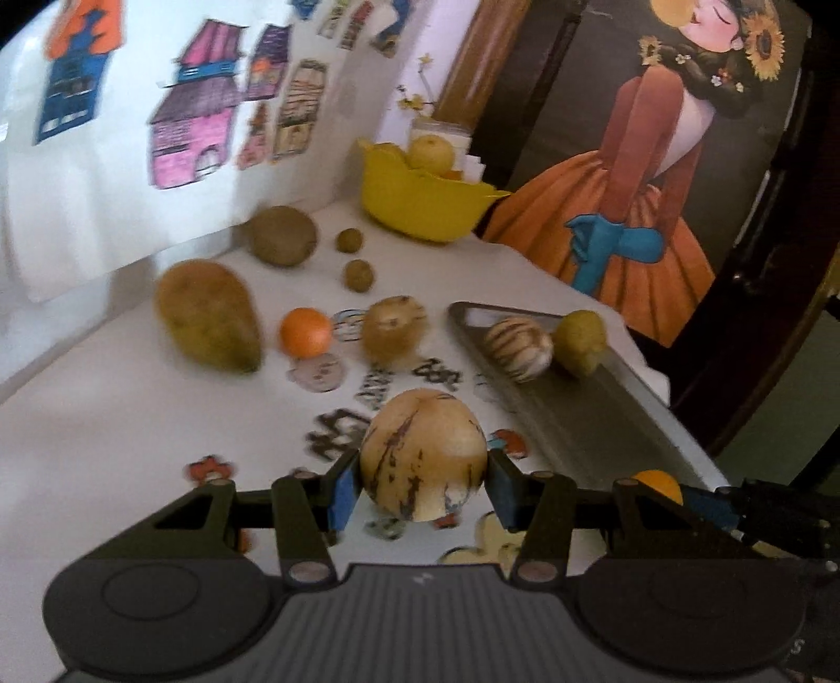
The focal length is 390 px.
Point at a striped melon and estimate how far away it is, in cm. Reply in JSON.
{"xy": [424, 446], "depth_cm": 12.6}
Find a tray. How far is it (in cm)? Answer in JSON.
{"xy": [602, 427], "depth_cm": 29.3}
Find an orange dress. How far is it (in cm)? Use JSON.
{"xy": [657, 297], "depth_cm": 84.8}
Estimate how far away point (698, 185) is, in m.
0.676
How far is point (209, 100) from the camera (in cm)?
17.6
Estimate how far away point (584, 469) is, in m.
0.241
